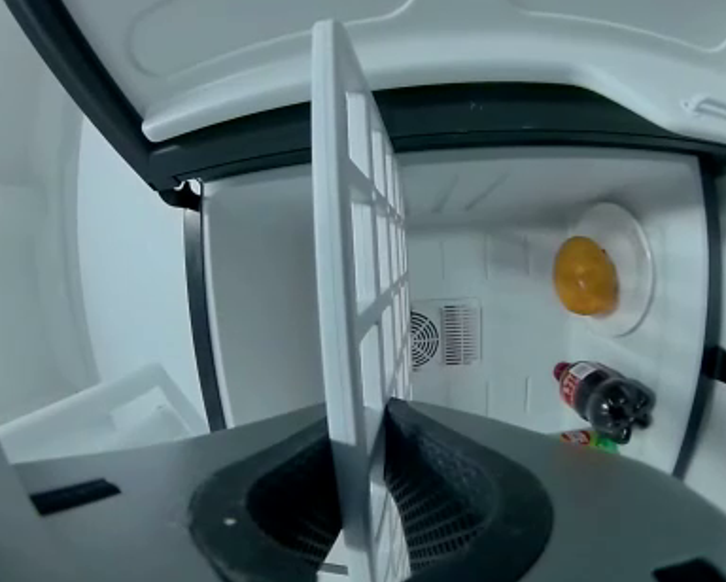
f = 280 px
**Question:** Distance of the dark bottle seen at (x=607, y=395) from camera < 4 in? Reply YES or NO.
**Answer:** NO

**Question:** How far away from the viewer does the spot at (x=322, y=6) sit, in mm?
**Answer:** 84 mm

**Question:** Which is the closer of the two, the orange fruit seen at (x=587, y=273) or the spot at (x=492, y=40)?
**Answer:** The spot at (x=492, y=40)

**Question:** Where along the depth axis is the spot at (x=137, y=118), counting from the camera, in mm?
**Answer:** 134 mm

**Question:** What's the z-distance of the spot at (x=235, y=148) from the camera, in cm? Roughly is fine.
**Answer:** 15 cm

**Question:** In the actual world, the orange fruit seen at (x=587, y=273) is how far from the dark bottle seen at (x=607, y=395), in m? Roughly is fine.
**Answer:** 0.13 m

